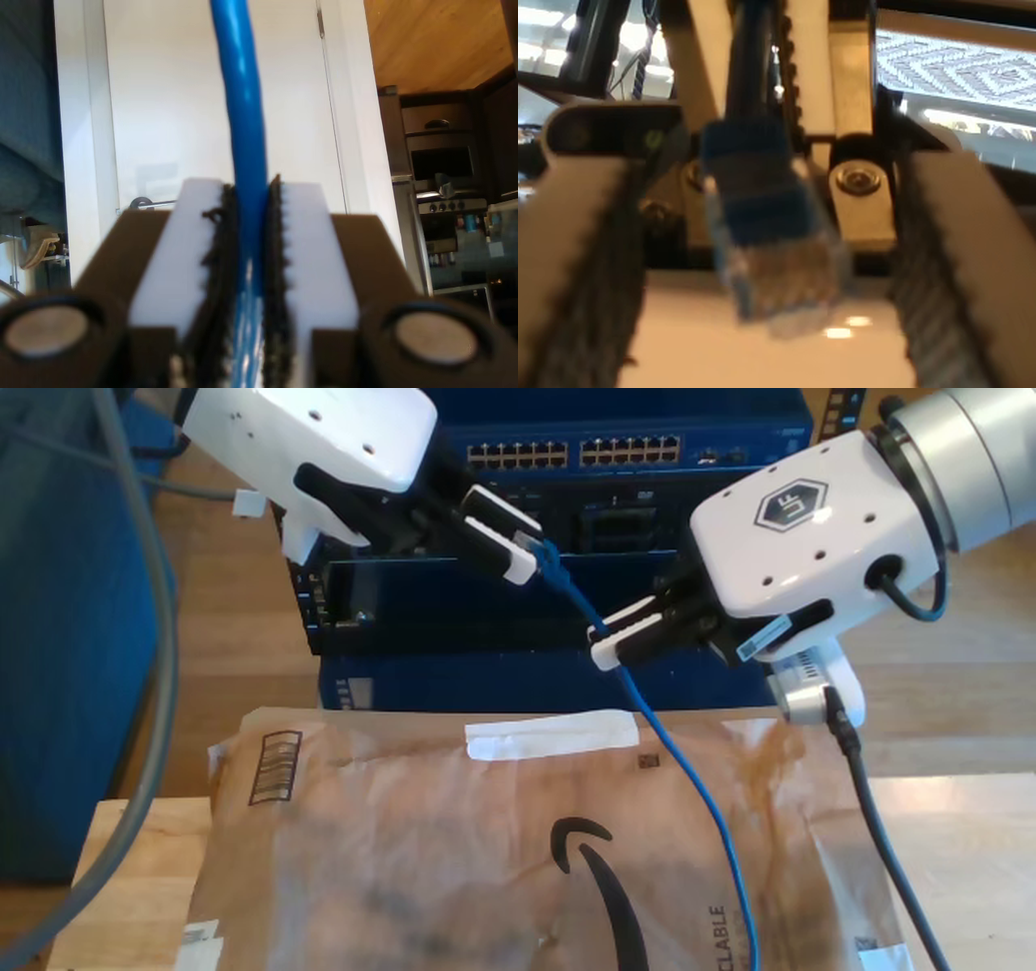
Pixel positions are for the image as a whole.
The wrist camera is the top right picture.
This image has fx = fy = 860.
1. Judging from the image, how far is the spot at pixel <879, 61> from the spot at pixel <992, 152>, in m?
Roughly 0.603 meters
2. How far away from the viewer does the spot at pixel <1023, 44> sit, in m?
Roughly 1.965 meters
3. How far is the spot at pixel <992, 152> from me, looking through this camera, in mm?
Roughly 2564 millimeters
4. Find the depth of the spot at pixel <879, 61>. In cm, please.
Roughly 214.8 centimeters
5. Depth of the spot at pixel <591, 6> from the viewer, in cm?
Roughly 254.7 centimeters
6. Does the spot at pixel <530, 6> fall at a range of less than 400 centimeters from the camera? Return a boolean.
True
